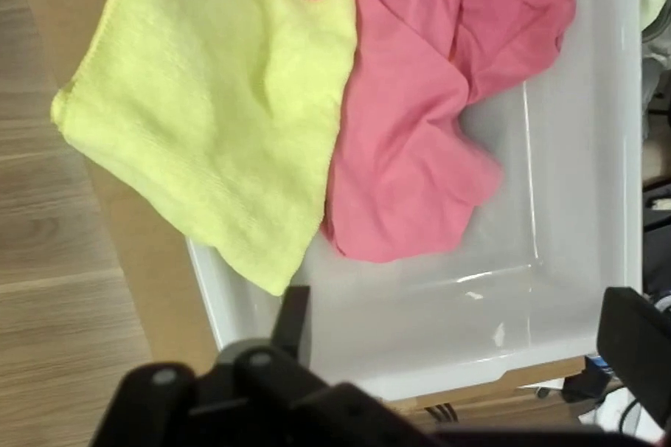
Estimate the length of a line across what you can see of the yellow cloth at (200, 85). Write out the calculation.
Physical span: about 14.1 cm
Endpoints: (97, 30), (330, 155)
Apparent span = sqrt((330 - 97)^2 + (155 - 30)^2) = 264 px
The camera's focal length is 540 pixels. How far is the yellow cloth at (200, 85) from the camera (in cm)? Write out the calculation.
Distance from the camera = focal length * physical span / apparent span = 540 * 14.1 / 264 = 28.8 cm
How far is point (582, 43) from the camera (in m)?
0.328
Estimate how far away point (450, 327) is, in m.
0.397
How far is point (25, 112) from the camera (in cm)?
61.9
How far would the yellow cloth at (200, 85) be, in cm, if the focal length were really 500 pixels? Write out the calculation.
Distance from the camera = focal length * physical span / apparent span = 500 * 14.1 / 264 = 26.7 cm
